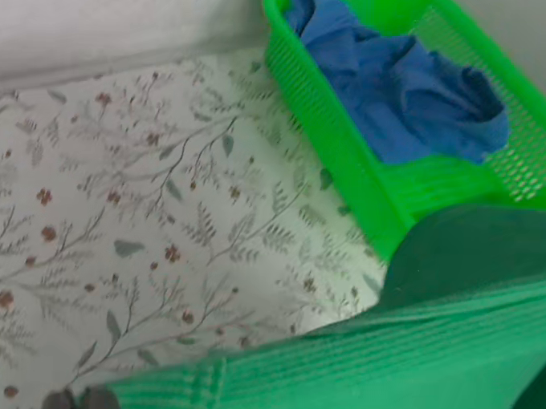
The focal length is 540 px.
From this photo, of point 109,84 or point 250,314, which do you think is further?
point 109,84

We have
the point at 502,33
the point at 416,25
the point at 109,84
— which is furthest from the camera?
the point at 502,33

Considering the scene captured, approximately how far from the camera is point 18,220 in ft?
1.649

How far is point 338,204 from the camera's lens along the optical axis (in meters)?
0.675

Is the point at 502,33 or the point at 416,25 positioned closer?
the point at 416,25

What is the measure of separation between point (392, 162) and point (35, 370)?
47.0cm

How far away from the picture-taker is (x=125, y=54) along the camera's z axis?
26.67 inches

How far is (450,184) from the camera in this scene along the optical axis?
0.749 meters

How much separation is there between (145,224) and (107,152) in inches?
3.53

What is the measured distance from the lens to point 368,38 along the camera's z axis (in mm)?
773

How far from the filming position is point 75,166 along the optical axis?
55.7 cm

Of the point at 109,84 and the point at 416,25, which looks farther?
the point at 416,25

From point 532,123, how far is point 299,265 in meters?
0.319

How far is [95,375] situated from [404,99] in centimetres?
47.5

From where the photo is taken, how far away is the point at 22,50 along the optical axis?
576 mm

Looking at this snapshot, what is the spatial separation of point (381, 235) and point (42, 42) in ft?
1.384

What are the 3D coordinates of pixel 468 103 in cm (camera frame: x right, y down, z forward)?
(21.4, -11.7, 73.5)

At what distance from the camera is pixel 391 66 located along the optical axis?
0.758 metres

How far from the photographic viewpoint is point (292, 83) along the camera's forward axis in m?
0.680

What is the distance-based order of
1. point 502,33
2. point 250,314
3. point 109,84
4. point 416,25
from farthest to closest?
point 502,33
point 416,25
point 109,84
point 250,314

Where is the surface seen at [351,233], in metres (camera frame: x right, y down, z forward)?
(0.075, 0.026, 0.662)

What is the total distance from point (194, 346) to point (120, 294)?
3.16 inches

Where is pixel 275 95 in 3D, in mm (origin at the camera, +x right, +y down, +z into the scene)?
(-1, -132, 722)
